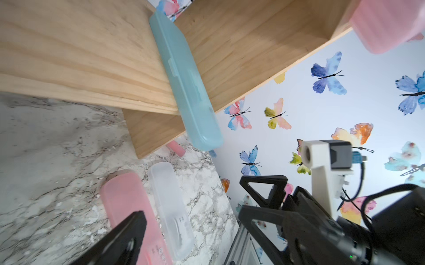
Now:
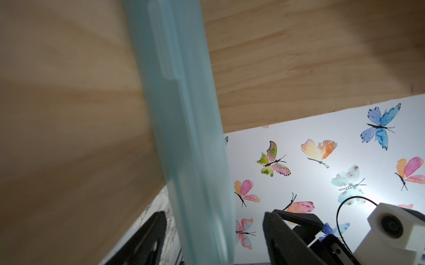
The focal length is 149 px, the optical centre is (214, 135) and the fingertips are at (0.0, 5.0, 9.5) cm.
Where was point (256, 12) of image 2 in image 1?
[218, 50]
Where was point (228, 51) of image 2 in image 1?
[211, 70]
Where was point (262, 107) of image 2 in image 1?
[232, 89]
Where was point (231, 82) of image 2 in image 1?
[215, 83]
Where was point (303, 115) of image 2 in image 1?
[253, 86]
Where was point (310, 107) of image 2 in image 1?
[256, 80]
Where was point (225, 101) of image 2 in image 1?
[214, 93]
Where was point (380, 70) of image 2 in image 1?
[285, 48]
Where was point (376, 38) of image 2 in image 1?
[276, 36]
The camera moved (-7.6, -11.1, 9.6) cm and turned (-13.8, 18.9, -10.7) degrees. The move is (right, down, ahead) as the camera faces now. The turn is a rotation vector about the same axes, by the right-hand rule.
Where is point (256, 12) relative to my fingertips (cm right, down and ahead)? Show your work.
Match in image 1: (218, 50)
Lens distortion: small
With the camera's turn undone = (218, 50) rotated by (13.8, -18.9, 10.7) degrees = (187, -13)
Disparity in x = 187 - 256 = -69 px
Pixels from centre = 187 - 214 = -27 px
Depth = (focal length × move right - pixels from centre × move ahead) / disparity = (149 × (-7.6) - (-27) × 9.6) / (-69) = (-1132.4 - (-259.2)) / (-69) = -873.2 / (-69) = 12.7 cm
Right of the camera ≈ 3.5 cm
Down from the camera ≈ -9.8 cm
From the fingertips = (right, down, depth) - fingertips = (3.5, -9.8, 12.7) - (0.0, 5.0, 9.5) = (3.5, -14.8, 3.2) cm
Would the fingertips close on that exact spot? no
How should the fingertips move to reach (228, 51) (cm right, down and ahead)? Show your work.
Match in image 1: (211, 70)
Lens distortion: small
With the camera's turn undone = (211, 70) rotated by (13.8, -18.9, 10.7) degrees = (174, 11)
Disparity in x = 174 - 228 = -54 px
Pixels from centre = 174 - 214 = -40 px
Depth = (focal length × move right - pixels from centre × move ahead) / disparity = (149 × (-7.6) - (-40) × 9.6) / (-54) = (-1132.4 - (-384)) / (-54) = -748.4 / (-54) = 13.9 cm
Right of the camera ≈ 1.3 cm
Down from the camera ≈ -7.4 cm
From the fingertips = (right, down, depth) - fingertips = (1.3, -7.4, 13.9) - (0.0, 5.0, 9.5) = (1.3, -12.4, 4.4) cm
Would the fingertips close on that exact spot? no
